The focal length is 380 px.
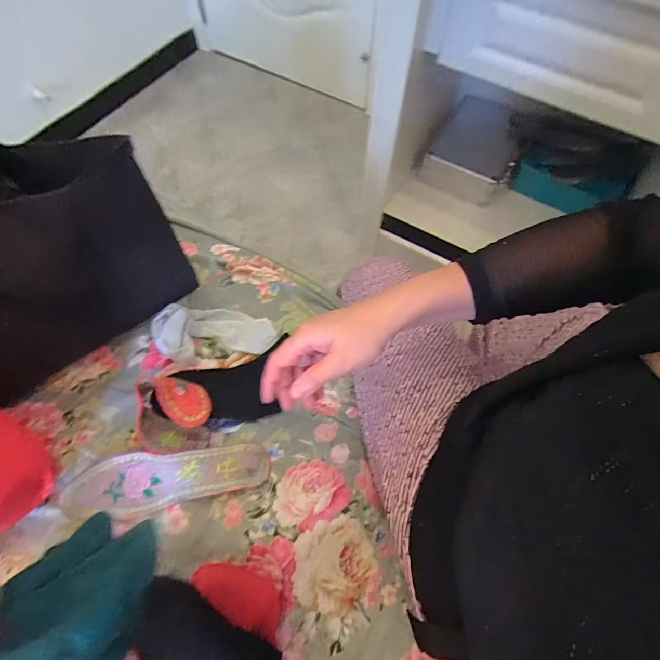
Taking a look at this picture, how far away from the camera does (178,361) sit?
0.528m

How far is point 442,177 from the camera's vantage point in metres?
1.108

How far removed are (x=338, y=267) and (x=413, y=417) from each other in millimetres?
792

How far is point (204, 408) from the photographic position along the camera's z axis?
46.3cm

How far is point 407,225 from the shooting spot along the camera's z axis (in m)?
1.130

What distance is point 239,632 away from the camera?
0.374 m

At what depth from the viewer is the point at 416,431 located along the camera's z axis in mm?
434

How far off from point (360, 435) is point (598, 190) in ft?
3.402

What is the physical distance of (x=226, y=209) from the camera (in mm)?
1302

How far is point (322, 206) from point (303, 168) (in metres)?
0.173

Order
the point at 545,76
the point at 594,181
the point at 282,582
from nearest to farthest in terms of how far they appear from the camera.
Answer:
the point at 282,582 < the point at 545,76 < the point at 594,181

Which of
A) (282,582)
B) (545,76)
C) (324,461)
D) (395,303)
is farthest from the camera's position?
(545,76)

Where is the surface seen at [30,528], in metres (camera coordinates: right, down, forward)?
(-0.344, 0.228, 0.435)

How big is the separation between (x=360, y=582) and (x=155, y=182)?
1.455 metres

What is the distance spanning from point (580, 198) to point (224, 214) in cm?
109.9

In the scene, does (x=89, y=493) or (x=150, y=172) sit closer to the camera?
(x=89, y=493)

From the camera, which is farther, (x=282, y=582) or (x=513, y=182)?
(x=513, y=182)

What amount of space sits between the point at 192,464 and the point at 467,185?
1.044 metres

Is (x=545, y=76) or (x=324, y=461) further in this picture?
(x=545, y=76)

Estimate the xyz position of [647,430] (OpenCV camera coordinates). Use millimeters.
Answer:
(206, 65, 246)

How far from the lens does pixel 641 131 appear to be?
27.10 inches

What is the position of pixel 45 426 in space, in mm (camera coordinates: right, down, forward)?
(-364, 124, 483)

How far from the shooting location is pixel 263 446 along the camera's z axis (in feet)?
1.592
